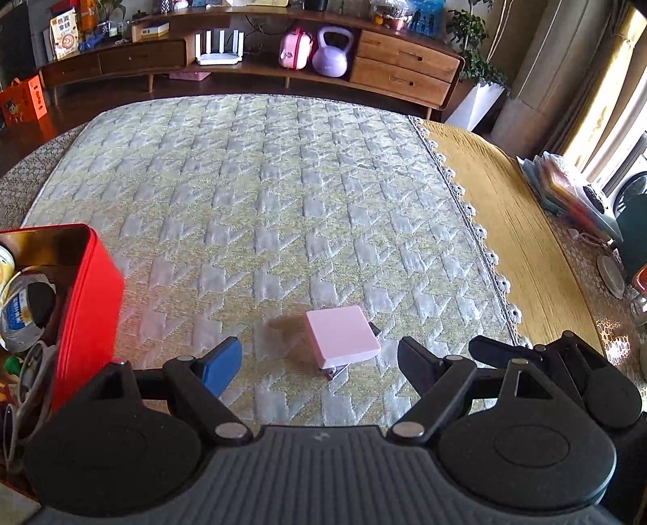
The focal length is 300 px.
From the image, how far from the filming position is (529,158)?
1.343m

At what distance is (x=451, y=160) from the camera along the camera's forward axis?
15.35 inches

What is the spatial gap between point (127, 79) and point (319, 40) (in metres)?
1.249

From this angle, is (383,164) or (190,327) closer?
(190,327)

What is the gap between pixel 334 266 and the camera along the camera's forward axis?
0.250 m

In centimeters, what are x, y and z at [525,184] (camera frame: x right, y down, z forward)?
(34.2, -14.2, 40.5)

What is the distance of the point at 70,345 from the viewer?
12.1cm

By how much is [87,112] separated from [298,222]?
5.848 ft

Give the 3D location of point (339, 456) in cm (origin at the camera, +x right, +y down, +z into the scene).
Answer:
(0.4, 3.6, 5.0)

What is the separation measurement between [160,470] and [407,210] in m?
0.307

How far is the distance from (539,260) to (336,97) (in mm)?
1396

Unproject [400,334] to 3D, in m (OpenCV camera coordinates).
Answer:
(0.062, 0.050, 0.224)

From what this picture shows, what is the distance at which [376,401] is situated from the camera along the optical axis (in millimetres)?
191

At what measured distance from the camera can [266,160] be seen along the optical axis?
313 millimetres

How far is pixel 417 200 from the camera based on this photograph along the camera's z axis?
0.318 meters

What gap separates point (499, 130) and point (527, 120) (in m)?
0.211

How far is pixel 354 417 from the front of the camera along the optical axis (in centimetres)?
18.3

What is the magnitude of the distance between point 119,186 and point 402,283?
0.299 metres

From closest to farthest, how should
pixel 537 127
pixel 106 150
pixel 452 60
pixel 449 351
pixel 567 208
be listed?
pixel 449 351
pixel 106 150
pixel 567 208
pixel 452 60
pixel 537 127

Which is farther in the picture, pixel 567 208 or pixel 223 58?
pixel 223 58

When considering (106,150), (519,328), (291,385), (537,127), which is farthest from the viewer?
(537,127)

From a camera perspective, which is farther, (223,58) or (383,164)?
(223,58)

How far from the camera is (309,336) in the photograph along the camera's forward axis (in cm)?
19.9
